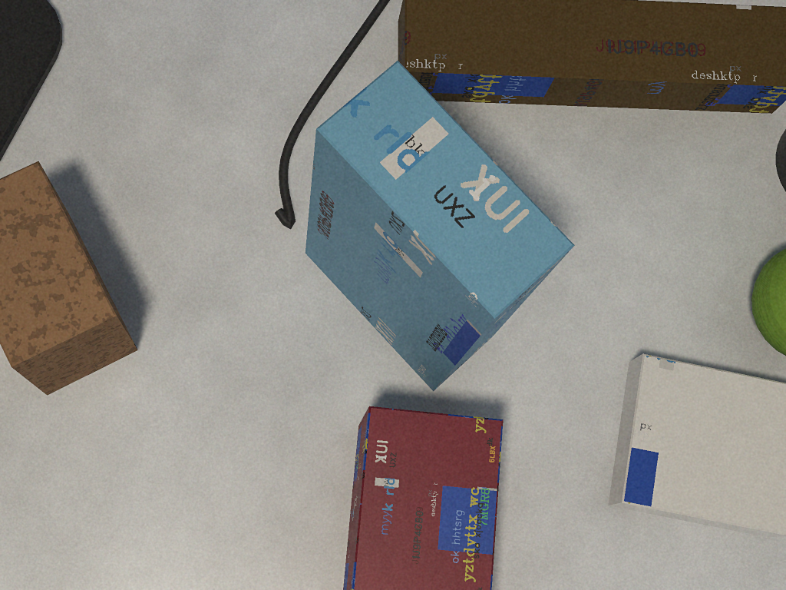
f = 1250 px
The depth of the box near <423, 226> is 44.4 cm.
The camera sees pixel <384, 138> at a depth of 44.9 cm.
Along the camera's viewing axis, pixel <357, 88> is 64.4 cm out.
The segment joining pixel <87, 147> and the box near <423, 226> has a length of 24.8 cm.
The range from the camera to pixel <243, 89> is 63.8 cm.
